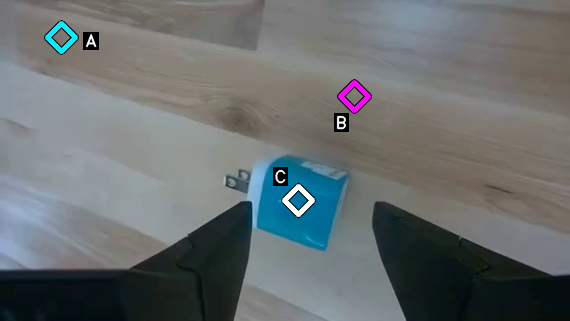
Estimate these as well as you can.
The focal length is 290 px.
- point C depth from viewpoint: 12.2 cm
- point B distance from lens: 13.6 cm
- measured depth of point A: 19.5 cm
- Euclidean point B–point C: 5.6 cm
